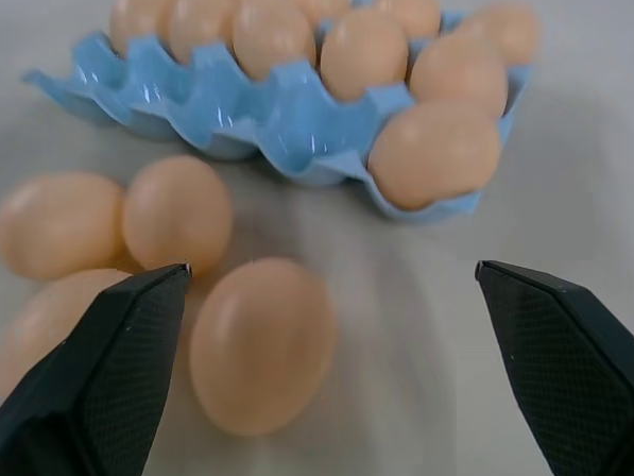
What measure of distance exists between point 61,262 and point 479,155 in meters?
0.15

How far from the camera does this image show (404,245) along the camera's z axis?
166mm

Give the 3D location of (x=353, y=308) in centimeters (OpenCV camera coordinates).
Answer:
(1.3, 2.5, 14.8)

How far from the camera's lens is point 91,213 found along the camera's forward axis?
0.15 m

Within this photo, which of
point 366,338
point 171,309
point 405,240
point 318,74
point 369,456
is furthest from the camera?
point 318,74

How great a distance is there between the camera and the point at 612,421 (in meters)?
0.06

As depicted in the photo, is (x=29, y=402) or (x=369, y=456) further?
(x=369, y=456)

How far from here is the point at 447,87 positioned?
172 mm

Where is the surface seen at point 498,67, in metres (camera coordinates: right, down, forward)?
(0.078, -0.073, 0.179)

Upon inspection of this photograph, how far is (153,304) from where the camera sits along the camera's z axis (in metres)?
0.08

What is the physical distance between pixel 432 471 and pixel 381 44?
17.0 centimetres

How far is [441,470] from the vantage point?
11.1 centimetres

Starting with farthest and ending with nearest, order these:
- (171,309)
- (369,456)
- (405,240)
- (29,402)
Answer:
(405,240), (369,456), (171,309), (29,402)

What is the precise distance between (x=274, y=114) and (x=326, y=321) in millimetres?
103

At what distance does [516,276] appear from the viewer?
86mm

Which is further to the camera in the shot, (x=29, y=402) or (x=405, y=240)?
(x=405, y=240)

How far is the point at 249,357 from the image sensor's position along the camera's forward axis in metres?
0.11

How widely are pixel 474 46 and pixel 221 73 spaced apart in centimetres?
11.8

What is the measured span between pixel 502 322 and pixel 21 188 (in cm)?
16.4

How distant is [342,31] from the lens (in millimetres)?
193

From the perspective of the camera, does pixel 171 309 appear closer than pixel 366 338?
Yes

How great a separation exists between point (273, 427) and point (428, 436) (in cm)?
4.4

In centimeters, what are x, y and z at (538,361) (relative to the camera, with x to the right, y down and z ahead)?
(4.1, 2.3, 7.6)
